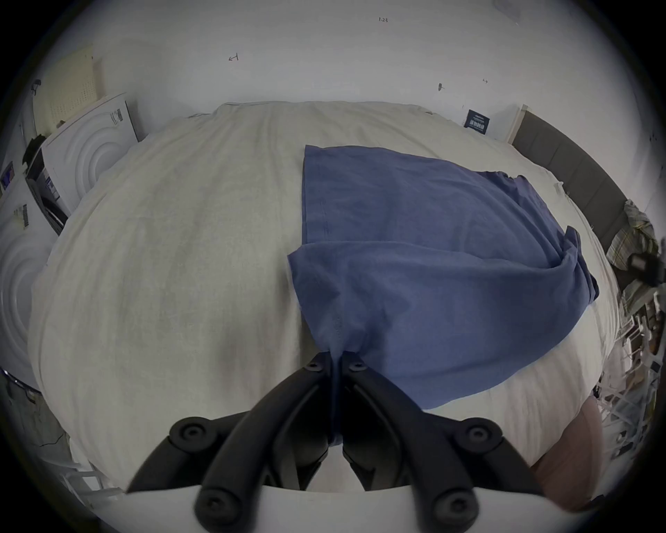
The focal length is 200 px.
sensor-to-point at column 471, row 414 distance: 10 cm
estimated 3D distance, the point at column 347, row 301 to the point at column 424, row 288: 7 cm
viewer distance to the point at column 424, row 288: 16 cm
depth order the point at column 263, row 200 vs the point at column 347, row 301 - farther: The point at column 263, row 200
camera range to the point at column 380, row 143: 33 cm
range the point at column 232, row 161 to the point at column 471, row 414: 43 cm
